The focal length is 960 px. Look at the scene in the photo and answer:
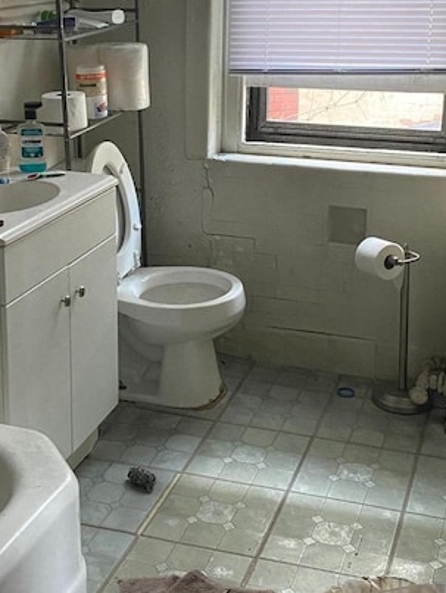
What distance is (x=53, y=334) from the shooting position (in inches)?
99.2

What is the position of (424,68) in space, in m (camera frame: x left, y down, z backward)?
(-0.66, -0.75, -3.12)

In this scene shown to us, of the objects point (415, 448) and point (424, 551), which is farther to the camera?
point (415, 448)

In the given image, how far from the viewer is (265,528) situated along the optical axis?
8.48ft

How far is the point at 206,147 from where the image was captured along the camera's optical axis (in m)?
3.40

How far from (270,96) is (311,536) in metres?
1.59

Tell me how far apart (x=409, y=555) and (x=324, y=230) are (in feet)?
4.05

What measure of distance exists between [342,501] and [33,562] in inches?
44.7

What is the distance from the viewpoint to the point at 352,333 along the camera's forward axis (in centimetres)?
344

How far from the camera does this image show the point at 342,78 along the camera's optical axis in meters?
3.23

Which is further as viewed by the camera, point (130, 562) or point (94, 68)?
point (94, 68)

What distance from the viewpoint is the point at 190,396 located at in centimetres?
319

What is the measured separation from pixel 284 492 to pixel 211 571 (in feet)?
1.34

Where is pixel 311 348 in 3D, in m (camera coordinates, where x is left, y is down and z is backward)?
(-0.32, 0.18, -3.50)

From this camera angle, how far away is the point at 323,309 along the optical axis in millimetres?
3451

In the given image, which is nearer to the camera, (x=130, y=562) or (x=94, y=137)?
(x=130, y=562)

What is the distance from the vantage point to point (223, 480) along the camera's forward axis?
281cm

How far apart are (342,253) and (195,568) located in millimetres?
1331

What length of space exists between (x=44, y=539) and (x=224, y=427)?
1.31 metres

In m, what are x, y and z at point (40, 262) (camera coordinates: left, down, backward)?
(0.46, -0.09, -2.41)

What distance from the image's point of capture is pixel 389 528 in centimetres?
260
